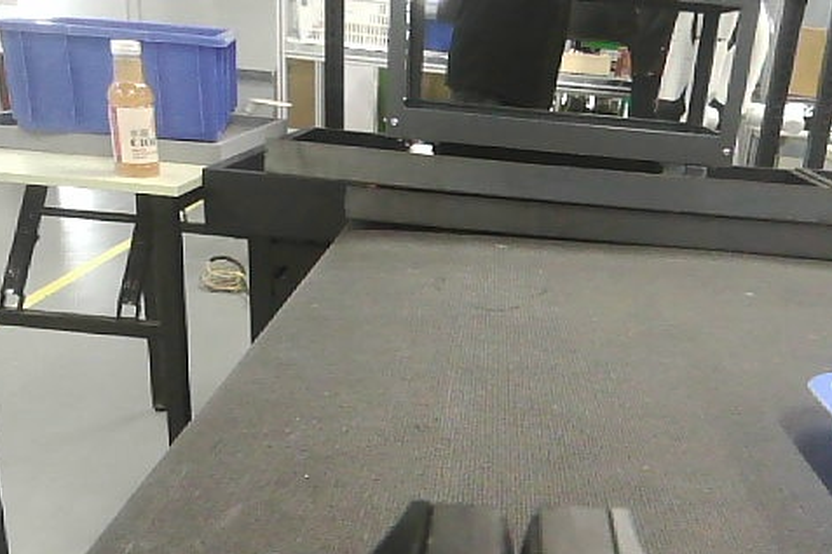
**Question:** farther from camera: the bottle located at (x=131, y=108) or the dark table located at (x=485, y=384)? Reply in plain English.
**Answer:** Of the two, the bottle located at (x=131, y=108) and the dark table located at (x=485, y=384), the farther is the bottle.

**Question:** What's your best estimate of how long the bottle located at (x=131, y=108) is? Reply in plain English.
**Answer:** At full length, the bottle located at (x=131, y=108) measures close to 18.7 cm.

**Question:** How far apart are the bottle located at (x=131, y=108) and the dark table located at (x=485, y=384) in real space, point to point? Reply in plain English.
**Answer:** The dark table located at (x=485, y=384) lies at a distance from the bottle located at (x=131, y=108) of about 83.0 cm.

